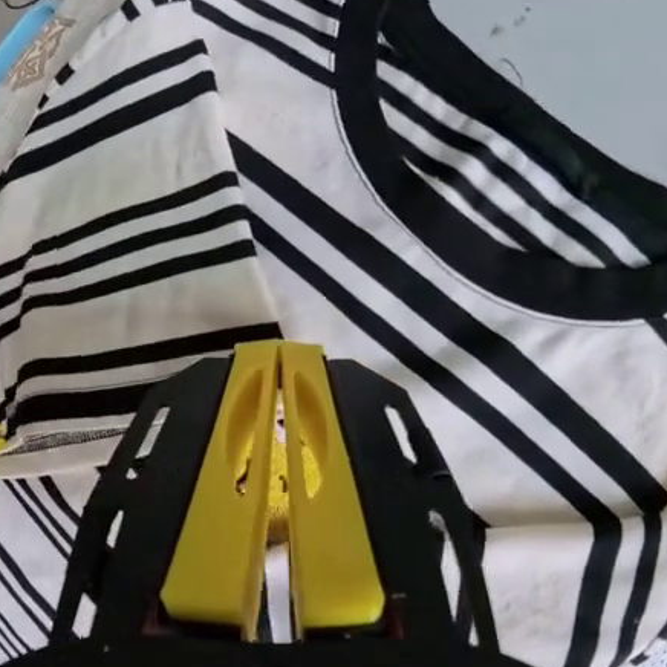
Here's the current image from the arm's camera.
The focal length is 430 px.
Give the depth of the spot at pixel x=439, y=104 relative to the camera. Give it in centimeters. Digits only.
17.4
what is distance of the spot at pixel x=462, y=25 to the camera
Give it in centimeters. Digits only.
17.4
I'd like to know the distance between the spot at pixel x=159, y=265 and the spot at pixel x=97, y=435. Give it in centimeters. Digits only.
9.0
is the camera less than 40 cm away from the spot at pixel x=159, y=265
Yes.
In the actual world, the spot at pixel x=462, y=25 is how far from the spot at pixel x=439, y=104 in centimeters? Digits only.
4.8
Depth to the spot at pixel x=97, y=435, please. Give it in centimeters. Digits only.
19.2
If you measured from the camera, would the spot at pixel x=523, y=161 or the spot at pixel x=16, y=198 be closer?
spot at pixel x=523, y=161
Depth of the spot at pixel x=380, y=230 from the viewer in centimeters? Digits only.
17.6
